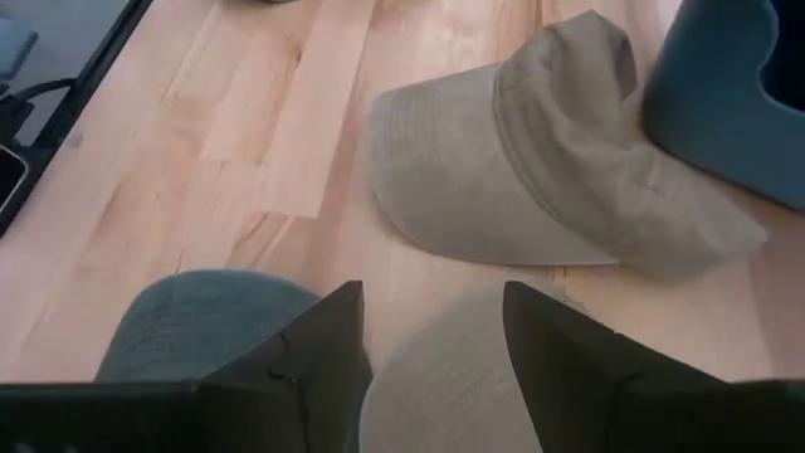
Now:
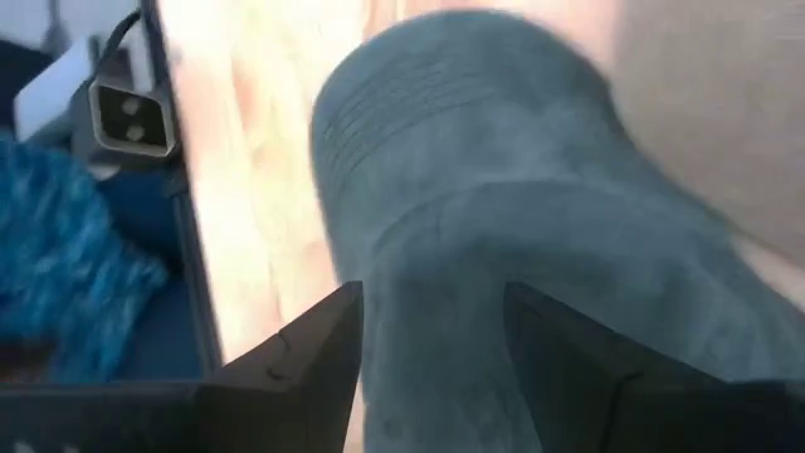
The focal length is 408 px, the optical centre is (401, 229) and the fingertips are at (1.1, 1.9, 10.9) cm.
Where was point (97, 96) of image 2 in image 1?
out of view
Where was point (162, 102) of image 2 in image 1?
[27, 167]
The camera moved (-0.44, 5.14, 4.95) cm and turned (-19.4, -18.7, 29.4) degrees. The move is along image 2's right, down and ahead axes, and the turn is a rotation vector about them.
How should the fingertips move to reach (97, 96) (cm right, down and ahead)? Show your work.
In image 1: out of view, so can't triangulate
Depth ≈ 23.7 cm
Right of the camera ≈ -17.9 cm
Down from the camera ≈ -7.8 cm
Offset = (right, down, depth) - fingertips = (-17.9, -7.8, 23.7) - (1.1, 1.9, 10.9) = (-19.0, -9.7, 12.8) cm
Would closing now pinch that exact spot? no
